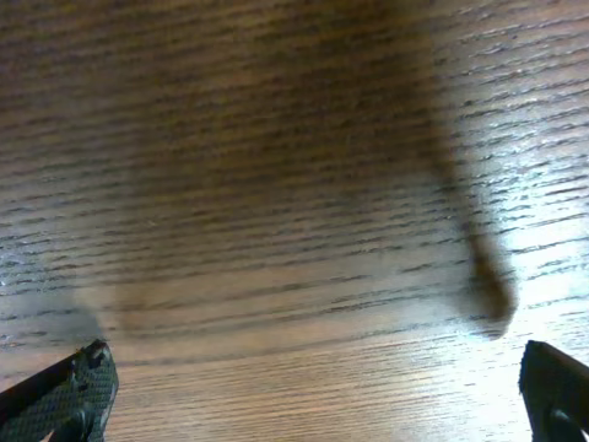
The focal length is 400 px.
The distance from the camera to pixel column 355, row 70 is 68mm.
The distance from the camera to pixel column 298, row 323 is 98mm.
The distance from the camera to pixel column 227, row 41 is 66mm.
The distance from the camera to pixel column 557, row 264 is 88mm.
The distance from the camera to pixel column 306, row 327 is 99mm.
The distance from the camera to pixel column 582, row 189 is 78mm.
